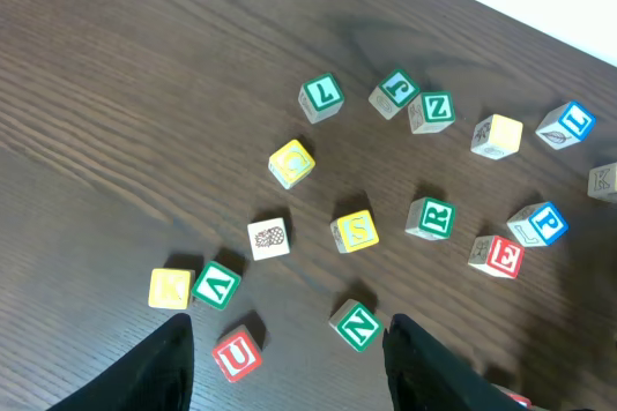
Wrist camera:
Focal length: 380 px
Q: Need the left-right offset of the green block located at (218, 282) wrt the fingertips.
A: 5.4 cm left
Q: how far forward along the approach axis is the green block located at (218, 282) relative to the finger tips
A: 17.3 cm
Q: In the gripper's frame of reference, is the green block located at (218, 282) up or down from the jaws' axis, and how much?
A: 11.8 cm down
